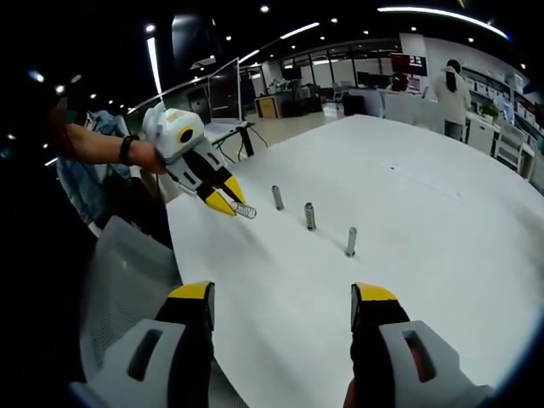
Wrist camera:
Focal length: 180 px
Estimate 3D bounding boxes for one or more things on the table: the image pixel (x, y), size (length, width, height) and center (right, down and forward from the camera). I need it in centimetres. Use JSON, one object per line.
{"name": "metal bolt", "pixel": [349, 251], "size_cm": [1.4, 0.7, 5.5], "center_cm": [11.8, 6.0, 24.7]}

